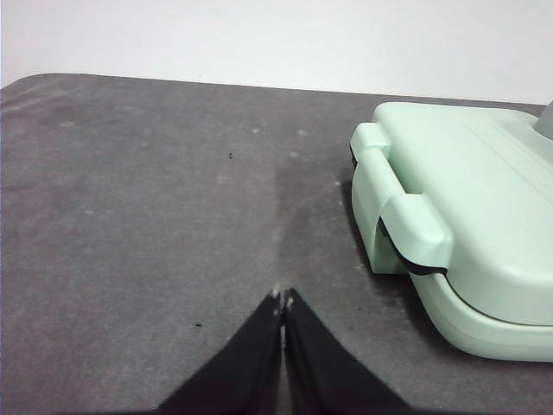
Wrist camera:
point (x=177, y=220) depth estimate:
34 cm
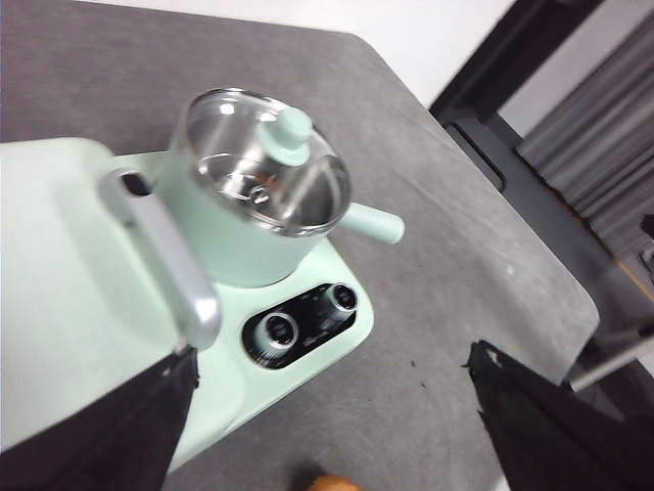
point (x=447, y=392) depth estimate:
54 cm
